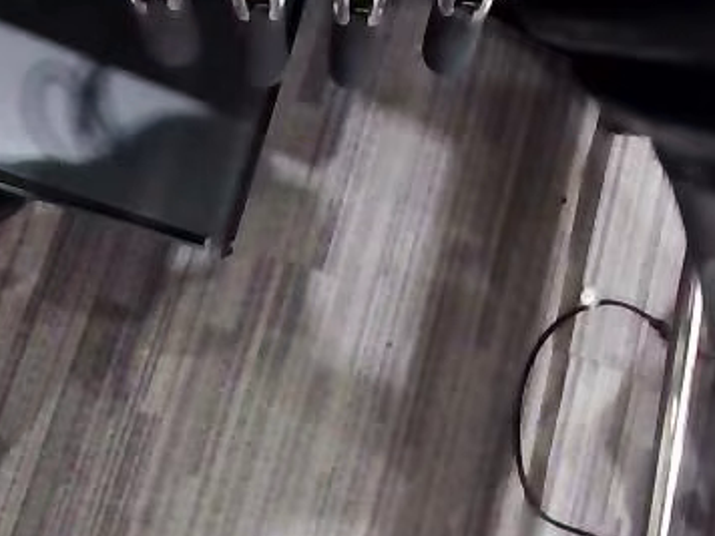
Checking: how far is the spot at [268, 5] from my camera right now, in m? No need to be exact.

0.14 m.

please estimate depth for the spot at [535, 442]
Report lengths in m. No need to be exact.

0.79 m.

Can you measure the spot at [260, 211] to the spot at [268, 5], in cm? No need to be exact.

50 cm.

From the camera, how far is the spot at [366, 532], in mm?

698 mm.

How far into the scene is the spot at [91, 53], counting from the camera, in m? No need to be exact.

0.43 m.

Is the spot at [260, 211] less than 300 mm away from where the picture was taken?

Nope.

